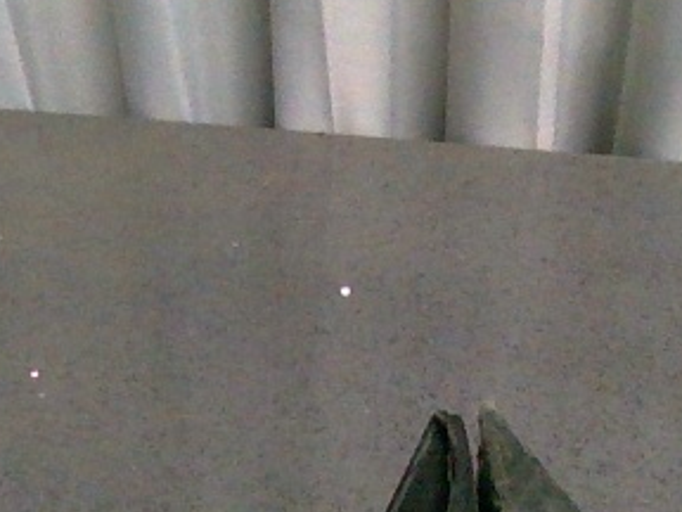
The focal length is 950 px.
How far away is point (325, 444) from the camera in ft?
1.435

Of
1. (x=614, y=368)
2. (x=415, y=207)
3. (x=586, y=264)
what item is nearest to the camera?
(x=614, y=368)

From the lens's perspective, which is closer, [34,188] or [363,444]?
[363,444]

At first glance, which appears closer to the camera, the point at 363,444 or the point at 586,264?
the point at 363,444

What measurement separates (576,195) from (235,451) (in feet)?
1.037

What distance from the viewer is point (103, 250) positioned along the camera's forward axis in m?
0.581

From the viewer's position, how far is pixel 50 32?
2.219 feet

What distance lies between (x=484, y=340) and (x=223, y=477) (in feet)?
0.522

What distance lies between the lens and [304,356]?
1.611 feet

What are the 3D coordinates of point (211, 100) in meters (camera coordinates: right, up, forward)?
(-0.094, 0.113, 0.692)

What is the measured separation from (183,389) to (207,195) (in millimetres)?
200

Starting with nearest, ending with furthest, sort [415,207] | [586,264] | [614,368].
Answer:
[614,368] → [586,264] → [415,207]

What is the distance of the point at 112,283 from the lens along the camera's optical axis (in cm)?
55.0

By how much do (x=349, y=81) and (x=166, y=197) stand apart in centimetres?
14.7

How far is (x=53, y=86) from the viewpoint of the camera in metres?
0.698

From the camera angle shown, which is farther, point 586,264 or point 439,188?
point 439,188

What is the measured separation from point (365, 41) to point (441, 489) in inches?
22.85

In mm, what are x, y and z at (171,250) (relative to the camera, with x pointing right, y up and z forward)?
(-103, 4, 581)

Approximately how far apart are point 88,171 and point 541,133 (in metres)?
0.324

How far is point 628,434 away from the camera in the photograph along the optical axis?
44.0cm

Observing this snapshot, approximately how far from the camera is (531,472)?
0.087 metres

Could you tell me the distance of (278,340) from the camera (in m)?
0.503

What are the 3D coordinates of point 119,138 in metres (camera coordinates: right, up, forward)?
(-0.166, 0.088, 0.715)
